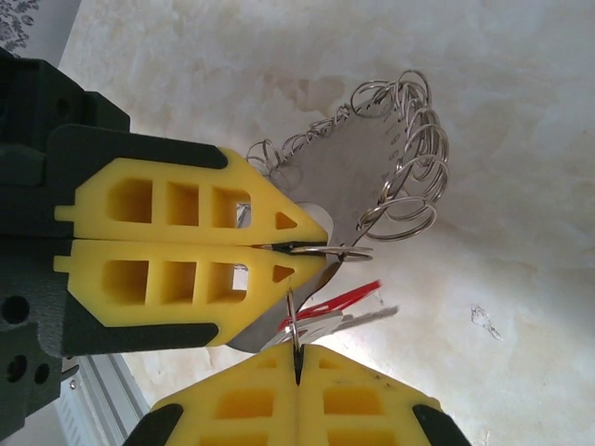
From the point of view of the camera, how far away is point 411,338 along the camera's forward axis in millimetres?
178

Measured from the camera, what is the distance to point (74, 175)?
3.24 inches

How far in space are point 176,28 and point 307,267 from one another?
1.152 feet

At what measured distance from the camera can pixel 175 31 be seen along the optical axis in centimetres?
35.7

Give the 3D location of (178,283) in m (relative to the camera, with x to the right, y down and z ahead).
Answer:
(-0.031, 0.015, 0.094)

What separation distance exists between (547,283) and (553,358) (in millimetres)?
29

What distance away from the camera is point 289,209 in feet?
0.326

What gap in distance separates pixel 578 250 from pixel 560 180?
0.029 m

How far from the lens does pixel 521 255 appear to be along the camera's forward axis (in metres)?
0.155

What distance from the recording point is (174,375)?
0.282 metres

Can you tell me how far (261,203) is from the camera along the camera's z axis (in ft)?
0.318

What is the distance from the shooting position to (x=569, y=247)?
0.145m

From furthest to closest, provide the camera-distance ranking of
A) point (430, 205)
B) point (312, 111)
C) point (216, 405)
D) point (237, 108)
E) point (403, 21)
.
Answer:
point (237, 108), point (312, 111), point (403, 21), point (430, 205), point (216, 405)

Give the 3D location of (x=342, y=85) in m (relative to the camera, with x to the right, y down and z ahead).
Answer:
(0.028, -0.087, 0.225)

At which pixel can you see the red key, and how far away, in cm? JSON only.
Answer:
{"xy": [344, 300], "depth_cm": 20.2}

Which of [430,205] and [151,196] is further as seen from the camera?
[430,205]

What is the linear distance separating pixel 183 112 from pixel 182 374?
0.221m

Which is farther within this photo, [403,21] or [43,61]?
[403,21]
